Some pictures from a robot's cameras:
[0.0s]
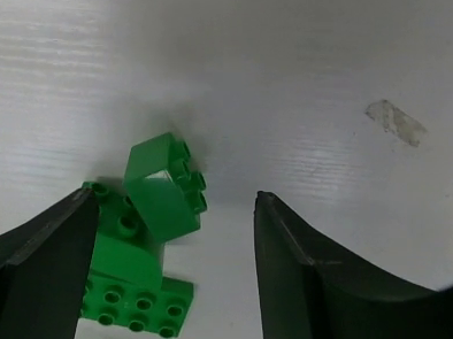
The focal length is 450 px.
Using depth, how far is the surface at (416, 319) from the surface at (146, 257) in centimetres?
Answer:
Measured point to point, the surface at (416, 319) and the surface at (146, 257) are 15.2 centimeters apart.
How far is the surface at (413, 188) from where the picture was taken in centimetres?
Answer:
From the viewpoint of this photo, the surface at (413, 188) is 21.4 centimeters away.
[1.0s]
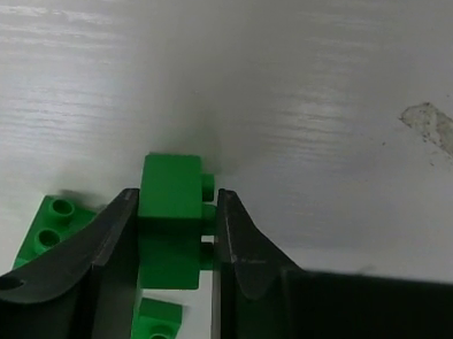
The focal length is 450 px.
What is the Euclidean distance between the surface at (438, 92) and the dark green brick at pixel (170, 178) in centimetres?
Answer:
The surface at (438, 92) and the dark green brick at pixel (170, 178) sit about 8.8 centimeters from each other.
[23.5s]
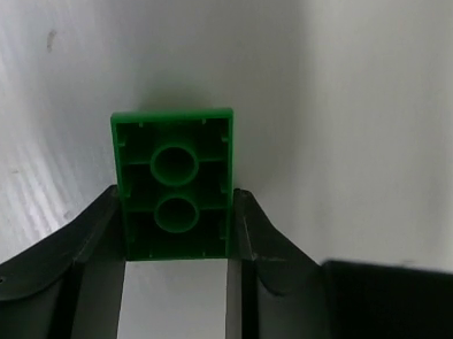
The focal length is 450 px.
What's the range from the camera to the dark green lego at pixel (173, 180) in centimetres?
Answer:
The distance between the camera and the dark green lego at pixel (173, 180) comes out to 12.5 centimeters.
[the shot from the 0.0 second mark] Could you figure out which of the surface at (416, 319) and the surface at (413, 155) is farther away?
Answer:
Given the surface at (416, 319) and the surface at (413, 155), the farther one from the lens is the surface at (413, 155).
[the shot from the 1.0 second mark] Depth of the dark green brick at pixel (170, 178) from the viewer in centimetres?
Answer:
The dark green brick at pixel (170, 178) has a depth from the camera of 14.3 centimeters.
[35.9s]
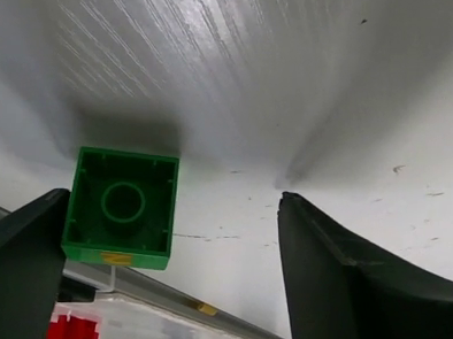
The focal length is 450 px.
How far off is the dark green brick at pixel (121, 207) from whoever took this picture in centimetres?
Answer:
The dark green brick at pixel (121, 207) has a depth from the camera of 13.3 centimeters.
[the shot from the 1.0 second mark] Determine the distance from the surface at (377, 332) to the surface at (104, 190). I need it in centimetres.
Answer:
Between the surface at (377, 332) and the surface at (104, 190), the distance is 14.1 centimeters.
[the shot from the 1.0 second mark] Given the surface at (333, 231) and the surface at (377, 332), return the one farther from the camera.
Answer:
Of the surface at (333, 231) and the surface at (377, 332), the one with the larger depth is the surface at (333, 231).
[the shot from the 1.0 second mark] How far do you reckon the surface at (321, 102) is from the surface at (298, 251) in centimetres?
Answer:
The surface at (321, 102) and the surface at (298, 251) are 6.7 centimeters apart.
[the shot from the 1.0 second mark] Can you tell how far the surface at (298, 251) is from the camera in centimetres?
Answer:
The distance between the lens and the surface at (298, 251) is 18.4 centimeters.
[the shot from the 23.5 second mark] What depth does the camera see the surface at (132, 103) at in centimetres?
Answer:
The surface at (132, 103) lies at roughly 13.5 centimeters from the camera.
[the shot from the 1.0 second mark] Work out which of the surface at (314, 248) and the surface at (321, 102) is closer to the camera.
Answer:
In the depth comparison of the surface at (314, 248) and the surface at (321, 102), the closer one is the surface at (321, 102).
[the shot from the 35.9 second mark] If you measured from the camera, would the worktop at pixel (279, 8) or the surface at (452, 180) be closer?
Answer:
Between the worktop at pixel (279, 8) and the surface at (452, 180), the one closer to the camera is the worktop at pixel (279, 8).
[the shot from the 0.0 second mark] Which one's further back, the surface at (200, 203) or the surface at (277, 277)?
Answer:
Looking at the surface at (200, 203) and the surface at (277, 277), the one further back is the surface at (200, 203).
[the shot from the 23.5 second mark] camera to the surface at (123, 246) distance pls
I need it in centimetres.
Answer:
From the lens, the surface at (123, 246) is about 13.9 centimeters away.
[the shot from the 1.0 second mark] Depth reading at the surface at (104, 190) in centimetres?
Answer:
The photo places the surface at (104, 190) at a depth of 16.3 centimeters.
